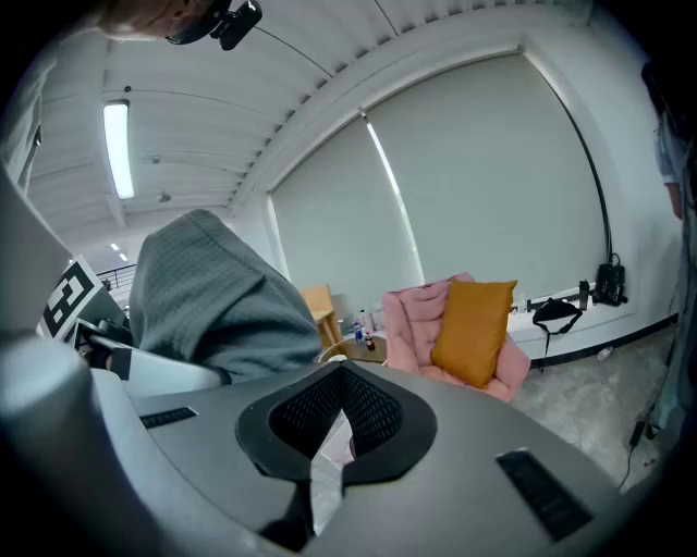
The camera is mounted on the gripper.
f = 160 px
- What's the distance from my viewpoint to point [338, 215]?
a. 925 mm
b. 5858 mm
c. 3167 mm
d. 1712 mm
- d. 1712 mm
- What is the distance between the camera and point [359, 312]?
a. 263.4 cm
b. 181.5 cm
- b. 181.5 cm
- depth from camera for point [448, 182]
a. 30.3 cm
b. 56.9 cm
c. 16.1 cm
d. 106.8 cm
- d. 106.8 cm
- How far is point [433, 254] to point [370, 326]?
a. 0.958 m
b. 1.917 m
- a. 0.958 m
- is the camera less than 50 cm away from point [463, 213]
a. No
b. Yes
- a. No
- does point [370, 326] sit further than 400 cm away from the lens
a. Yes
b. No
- b. No
